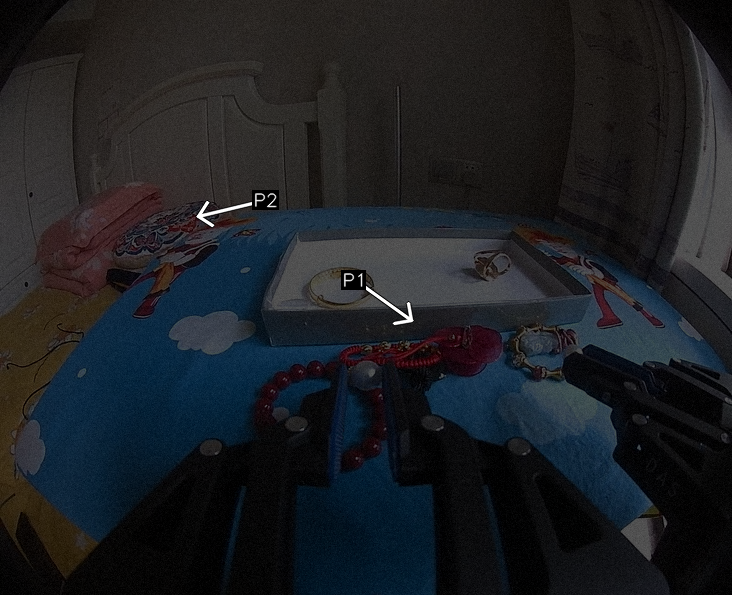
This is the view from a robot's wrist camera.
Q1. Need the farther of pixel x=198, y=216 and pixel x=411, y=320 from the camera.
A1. pixel x=198, y=216

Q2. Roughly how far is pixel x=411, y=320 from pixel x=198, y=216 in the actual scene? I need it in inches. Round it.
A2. about 28 inches

